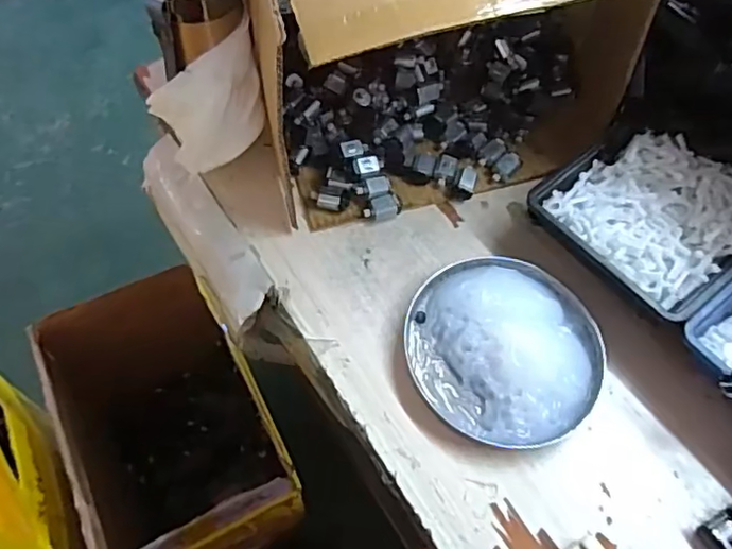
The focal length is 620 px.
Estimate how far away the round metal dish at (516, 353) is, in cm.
47.1
